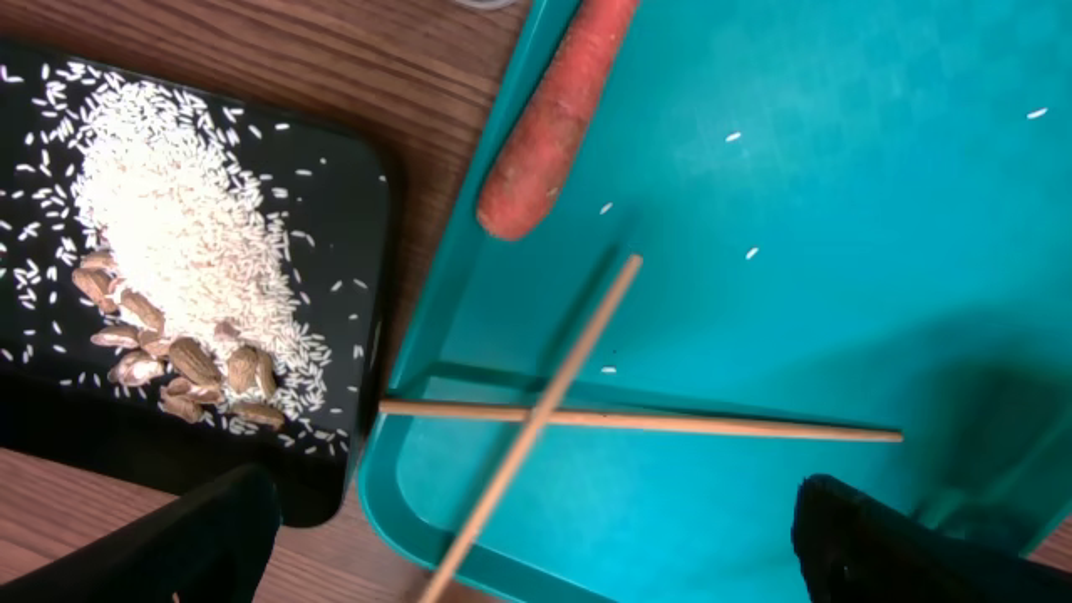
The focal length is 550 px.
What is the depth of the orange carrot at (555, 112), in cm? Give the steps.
Actual span ≈ 2.3 cm
Edges: (531, 99), (586, 128)
Span in the image = √((586 − 531)² + (128 − 99)²) = 62 px
Depth = focal length × actual span ÷ span in the image = 550 × 2.3 ÷ 62 = 20.4 cm
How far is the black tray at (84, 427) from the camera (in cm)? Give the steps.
Actual span ≈ 18.4 cm
Edges: (123, 478), (221, 97)
Span in the image = √((221 − 123)² + (478 − 97)²) = 393 px
Depth = focal length × actual span ÷ span in the image = 550 × 18.4 ÷ 393 = 25.8 cm
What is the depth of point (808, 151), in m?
0.21
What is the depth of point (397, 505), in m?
0.29
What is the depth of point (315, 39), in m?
0.22
